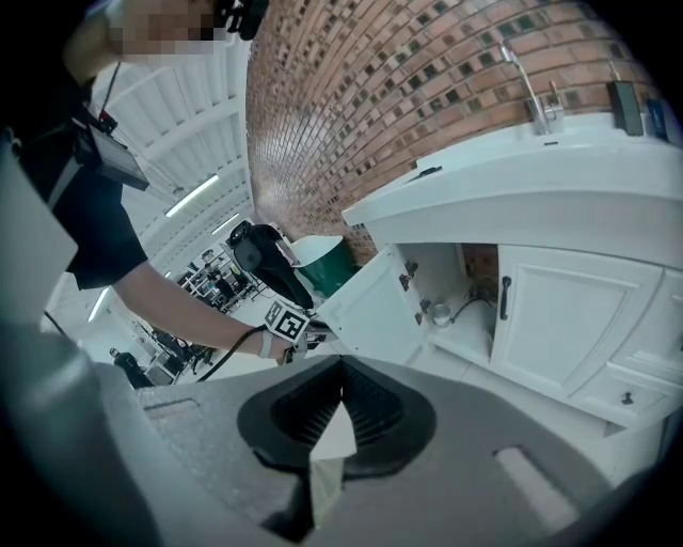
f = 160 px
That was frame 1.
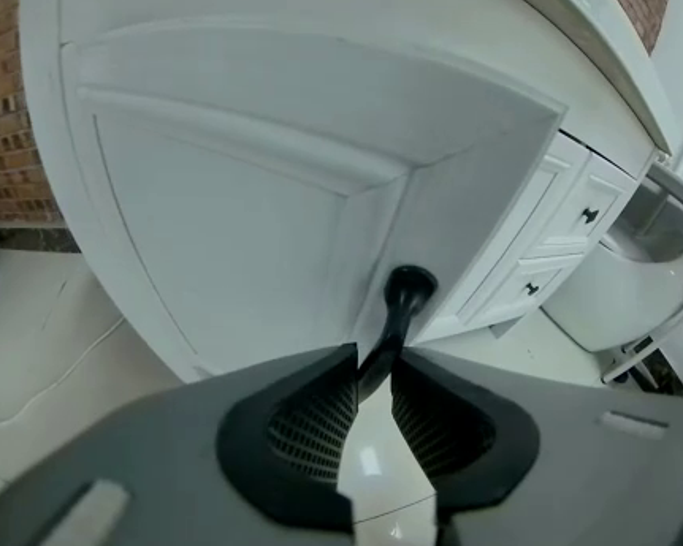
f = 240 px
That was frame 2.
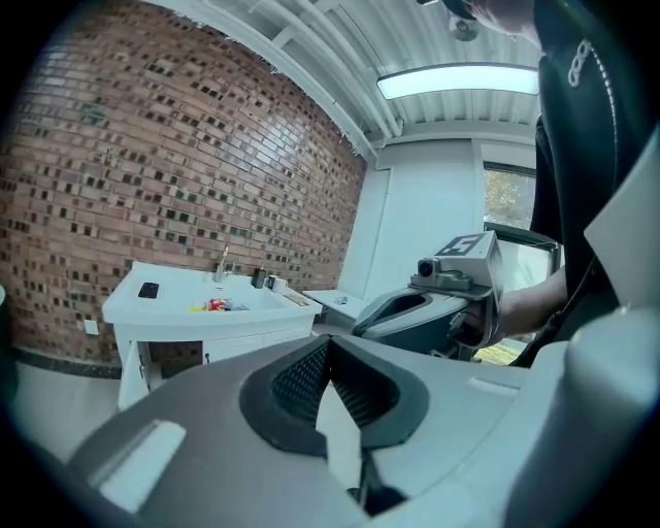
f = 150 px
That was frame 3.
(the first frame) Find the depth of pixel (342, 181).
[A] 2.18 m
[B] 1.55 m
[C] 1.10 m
C

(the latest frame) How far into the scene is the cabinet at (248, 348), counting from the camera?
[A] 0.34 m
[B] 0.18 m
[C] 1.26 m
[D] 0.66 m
D

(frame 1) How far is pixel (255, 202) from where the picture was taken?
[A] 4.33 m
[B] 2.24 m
A

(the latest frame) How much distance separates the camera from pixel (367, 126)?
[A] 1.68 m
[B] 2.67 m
A

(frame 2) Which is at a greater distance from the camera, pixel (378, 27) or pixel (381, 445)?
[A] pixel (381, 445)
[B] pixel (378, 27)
A

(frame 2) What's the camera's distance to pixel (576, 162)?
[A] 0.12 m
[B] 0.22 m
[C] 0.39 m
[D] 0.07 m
B

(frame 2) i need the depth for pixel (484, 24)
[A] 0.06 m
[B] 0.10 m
B

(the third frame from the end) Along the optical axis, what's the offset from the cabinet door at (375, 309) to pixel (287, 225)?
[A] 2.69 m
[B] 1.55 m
A

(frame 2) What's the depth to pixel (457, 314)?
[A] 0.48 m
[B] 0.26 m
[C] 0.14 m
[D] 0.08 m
A

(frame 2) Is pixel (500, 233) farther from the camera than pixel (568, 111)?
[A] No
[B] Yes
B

